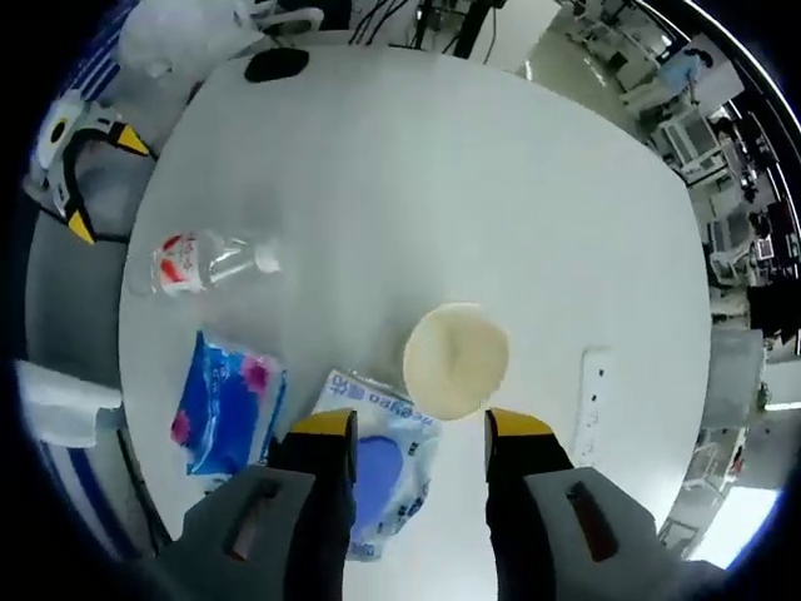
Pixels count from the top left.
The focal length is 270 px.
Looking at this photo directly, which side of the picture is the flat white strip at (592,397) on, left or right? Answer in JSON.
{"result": "right"}
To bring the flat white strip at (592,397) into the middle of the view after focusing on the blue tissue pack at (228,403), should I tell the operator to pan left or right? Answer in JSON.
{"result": "right"}
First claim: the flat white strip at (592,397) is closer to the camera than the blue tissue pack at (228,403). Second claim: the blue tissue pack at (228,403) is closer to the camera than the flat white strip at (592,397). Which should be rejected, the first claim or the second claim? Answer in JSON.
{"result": "the first claim"}
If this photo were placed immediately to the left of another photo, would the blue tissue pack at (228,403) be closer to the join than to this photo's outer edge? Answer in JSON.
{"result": "no"}
